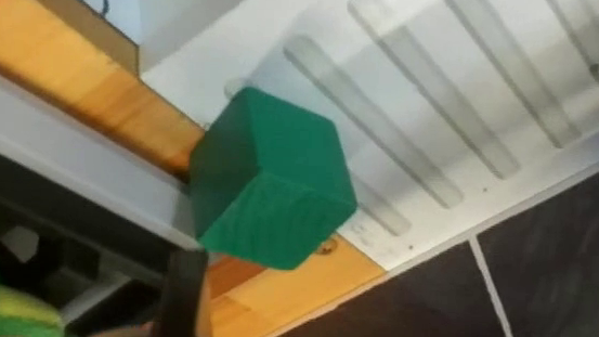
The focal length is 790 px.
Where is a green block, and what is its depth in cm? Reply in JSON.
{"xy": [272, 181], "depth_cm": 17.4}
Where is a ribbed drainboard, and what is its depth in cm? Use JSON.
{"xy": [481, 50], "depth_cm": 19.0}
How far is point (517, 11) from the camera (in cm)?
18.2
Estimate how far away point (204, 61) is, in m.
0.183
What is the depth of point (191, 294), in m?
0.134
